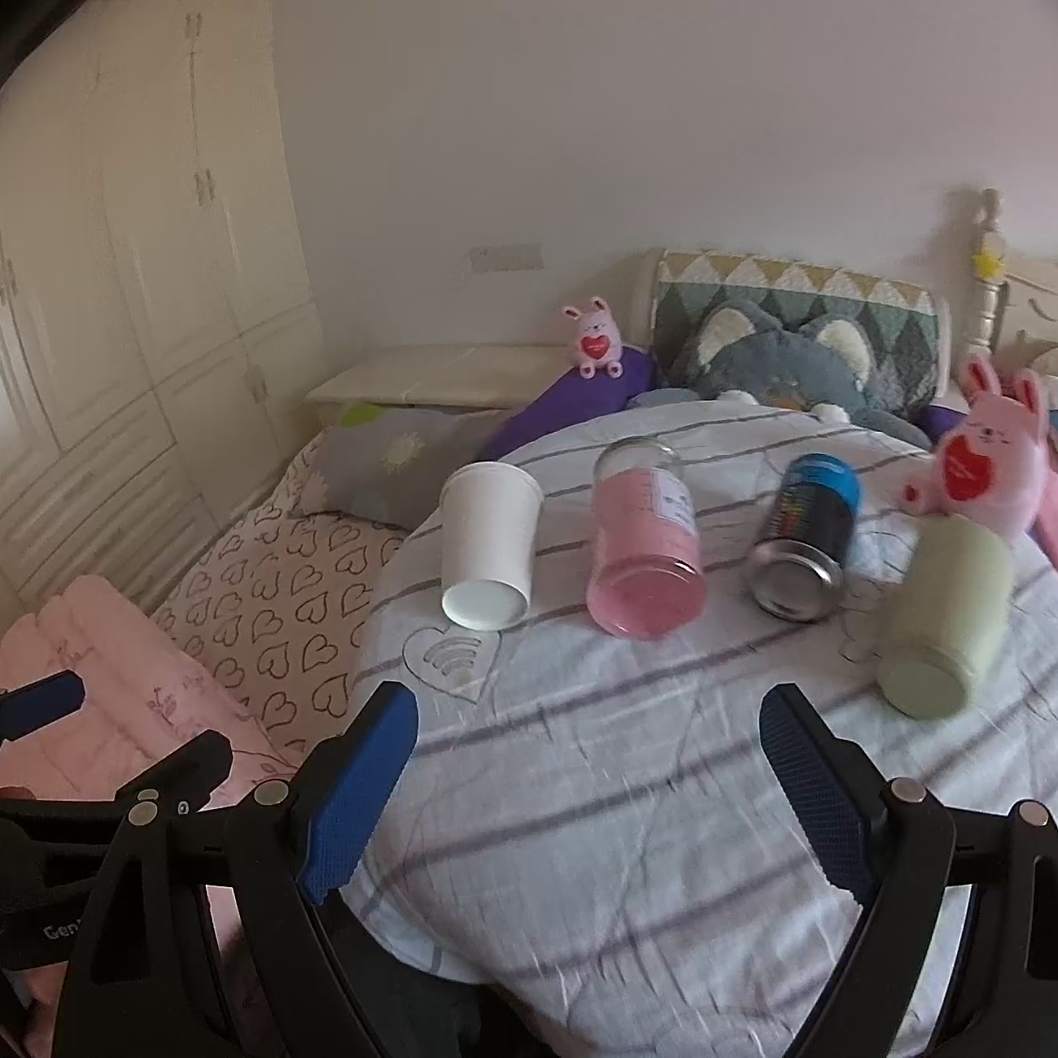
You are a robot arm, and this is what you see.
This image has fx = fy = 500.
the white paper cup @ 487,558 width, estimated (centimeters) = 5.9
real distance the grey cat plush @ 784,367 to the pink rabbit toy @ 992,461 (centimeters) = 64.7
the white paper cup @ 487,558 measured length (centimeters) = 11.0
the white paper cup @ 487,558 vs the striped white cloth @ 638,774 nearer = striped white cloth
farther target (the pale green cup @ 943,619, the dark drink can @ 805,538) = dark drink can
